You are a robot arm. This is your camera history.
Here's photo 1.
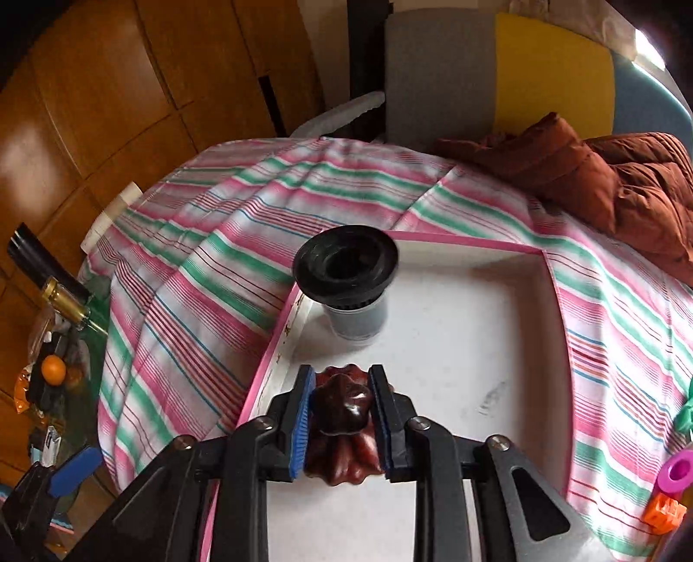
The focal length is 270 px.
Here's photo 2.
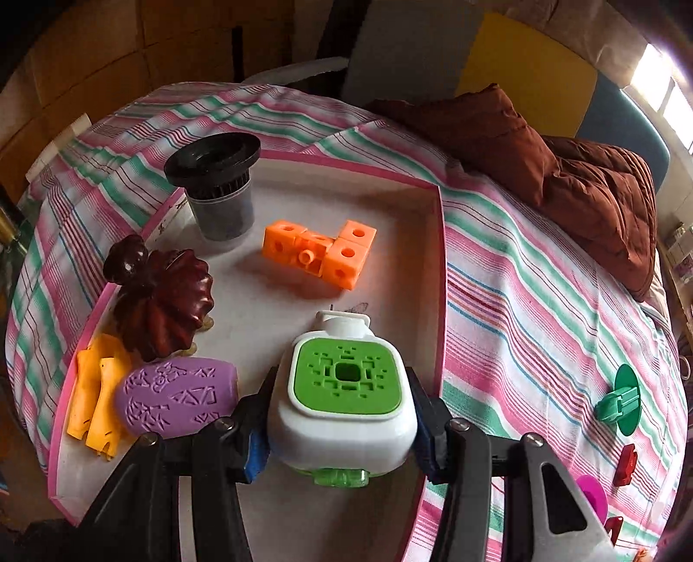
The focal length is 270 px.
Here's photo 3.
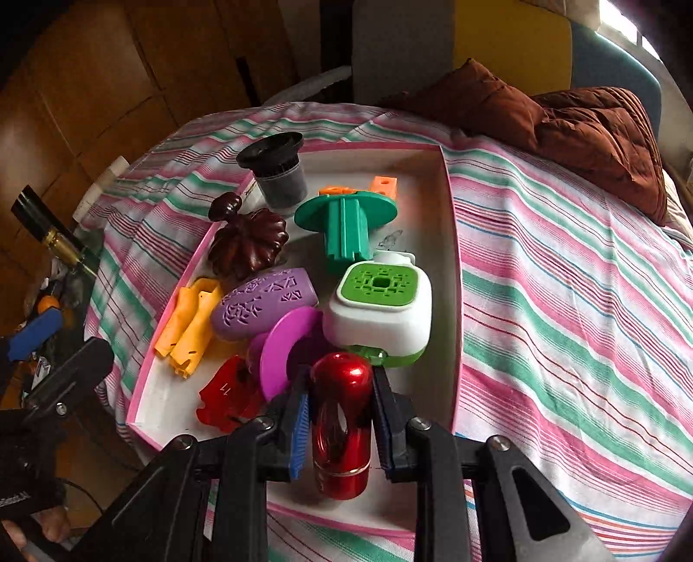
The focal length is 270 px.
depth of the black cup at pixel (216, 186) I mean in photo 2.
121 millimeters
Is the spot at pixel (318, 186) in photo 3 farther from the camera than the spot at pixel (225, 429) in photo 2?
yes
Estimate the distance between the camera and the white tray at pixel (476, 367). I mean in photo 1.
153 millimeters
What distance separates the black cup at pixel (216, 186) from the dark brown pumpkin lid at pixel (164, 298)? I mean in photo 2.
64 millimeters
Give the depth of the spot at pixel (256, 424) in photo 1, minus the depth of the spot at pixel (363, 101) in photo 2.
-642 millimeters
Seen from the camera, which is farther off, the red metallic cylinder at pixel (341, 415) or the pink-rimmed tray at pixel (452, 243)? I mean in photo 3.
the pink-rimmed tray
